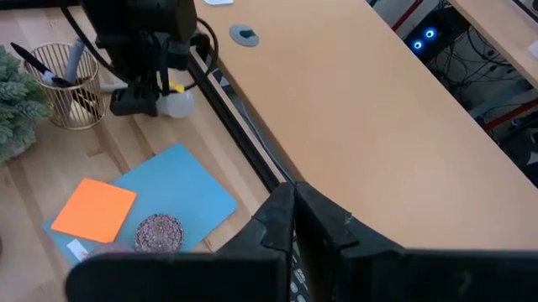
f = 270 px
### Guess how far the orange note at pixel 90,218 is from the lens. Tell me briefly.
Its depth is about 368 mm.

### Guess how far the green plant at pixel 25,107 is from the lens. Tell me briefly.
Its depth is about 320 mm.

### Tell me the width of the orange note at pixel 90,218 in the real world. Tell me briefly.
76 mm or so.

